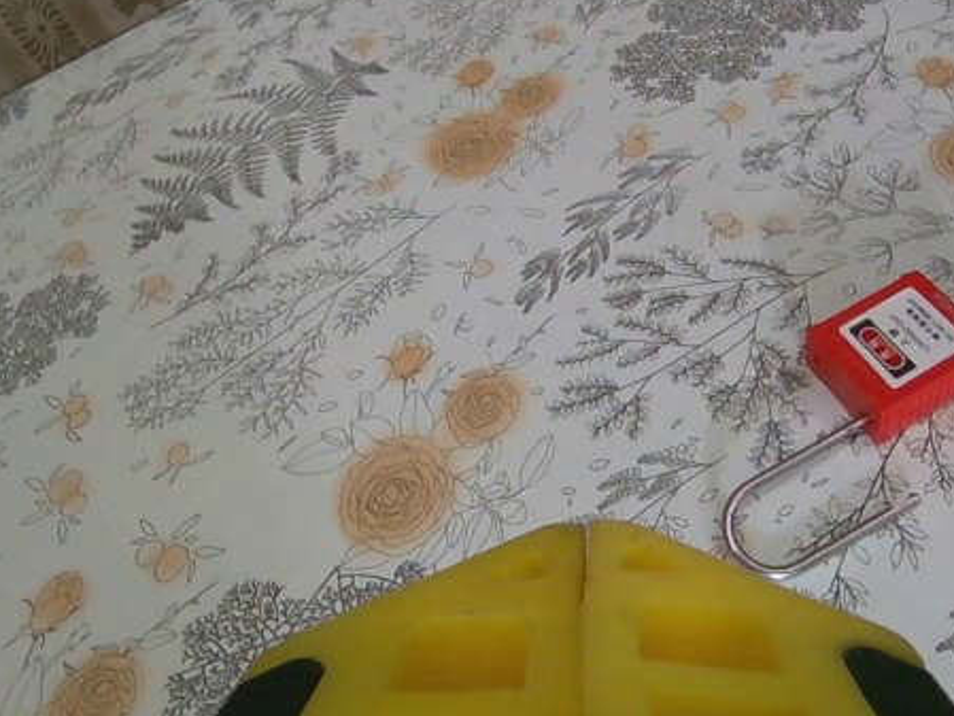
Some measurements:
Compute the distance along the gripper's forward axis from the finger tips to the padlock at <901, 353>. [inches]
~5.9 in.
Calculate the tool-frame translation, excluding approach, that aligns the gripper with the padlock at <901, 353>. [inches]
Right 4.0 in / down 2.6 in.
